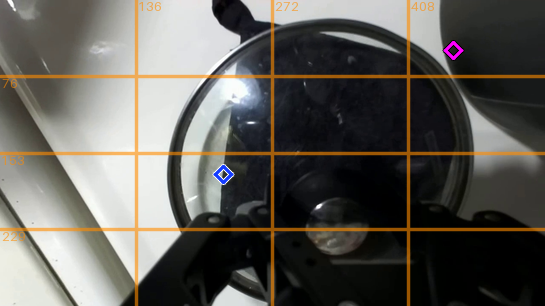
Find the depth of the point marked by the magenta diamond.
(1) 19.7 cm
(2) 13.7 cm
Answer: (1)
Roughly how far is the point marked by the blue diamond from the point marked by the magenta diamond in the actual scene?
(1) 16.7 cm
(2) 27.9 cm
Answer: (1)
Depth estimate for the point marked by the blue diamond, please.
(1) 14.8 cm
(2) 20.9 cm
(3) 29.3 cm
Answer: (2)
